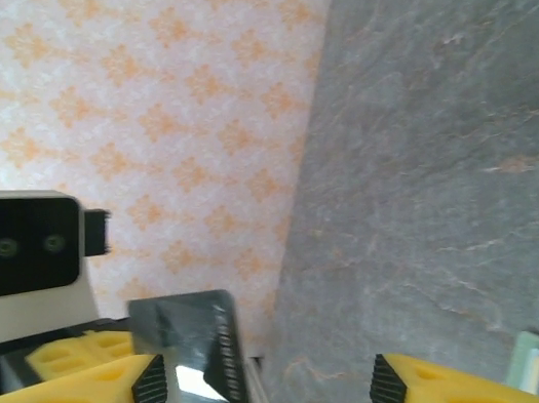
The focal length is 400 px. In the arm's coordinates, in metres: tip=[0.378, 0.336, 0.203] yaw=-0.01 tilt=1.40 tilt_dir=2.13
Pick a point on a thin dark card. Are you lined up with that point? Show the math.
Thin dark card: at (192, 363)
Spot straight below the gripper: (268, 372)
Error right in the picture ≈ -0.010 m
Error up in the picture ≈ 0.003 m
Picture right, in the arm's axes = (cos(yaw), sin(yaw)) = (cos(-0.01), sin(-0.01)) = (1.000, -0.010)
Picture up, in the arm's axes = (-sin(yaw), cos(yaw)) = (0.010, 1.000)
Move = error right × picture right + error up × picture up = -0.010 × (1.000, -0.010) + 0.003 × (0.010, 1.000) = (-0.010, 0.003) m
Goal = tip + move = (0.378, 0.336) + (-0.010, 0.003) = (0.368, 0.339) m
Distance to move = √((-0.010)² + 0.003²) = 0.010 m
Lined up (within 0.02 m)? 0.010 < 0.02, so yes
